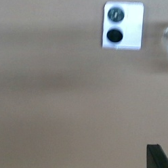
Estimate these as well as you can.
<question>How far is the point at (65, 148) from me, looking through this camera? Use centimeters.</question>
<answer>59cm.</answer>
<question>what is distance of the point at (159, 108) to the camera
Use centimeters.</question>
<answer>54cm.</answer>
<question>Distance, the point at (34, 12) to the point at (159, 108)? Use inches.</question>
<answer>12in.</answer>
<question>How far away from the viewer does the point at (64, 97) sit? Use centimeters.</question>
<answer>55cm.</answer>
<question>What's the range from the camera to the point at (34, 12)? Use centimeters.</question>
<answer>50cm.</answer>
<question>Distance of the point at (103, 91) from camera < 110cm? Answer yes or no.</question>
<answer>Yes.</answer>
